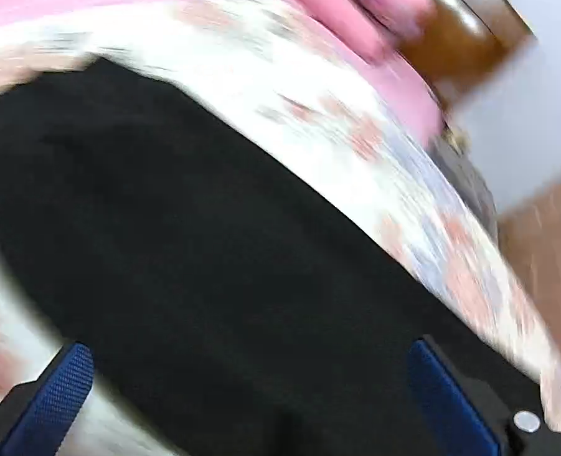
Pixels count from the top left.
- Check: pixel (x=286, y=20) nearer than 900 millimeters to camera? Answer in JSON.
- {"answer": true}
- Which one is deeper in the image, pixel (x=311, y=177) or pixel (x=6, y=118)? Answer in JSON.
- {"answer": "pixel (x=311, y=177)"}
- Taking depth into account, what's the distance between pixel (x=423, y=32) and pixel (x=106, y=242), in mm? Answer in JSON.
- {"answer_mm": 1621}
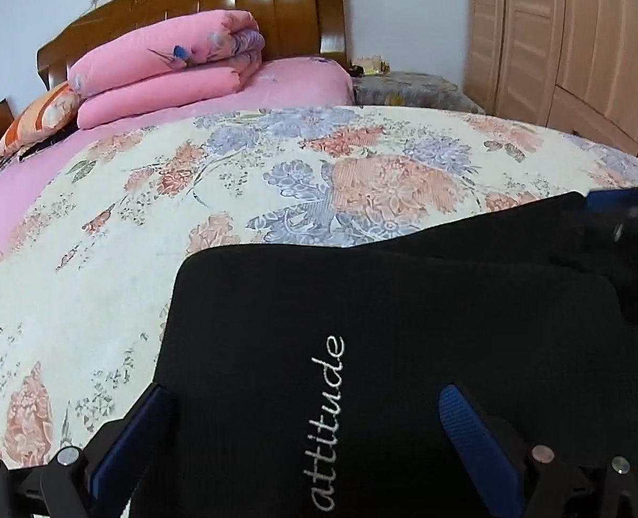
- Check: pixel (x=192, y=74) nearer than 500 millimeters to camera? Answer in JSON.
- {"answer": false}
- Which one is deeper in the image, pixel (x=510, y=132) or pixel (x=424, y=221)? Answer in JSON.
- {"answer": "pixel (x=510, y=132)"}
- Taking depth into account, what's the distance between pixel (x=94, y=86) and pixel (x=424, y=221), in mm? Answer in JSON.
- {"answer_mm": 1236}
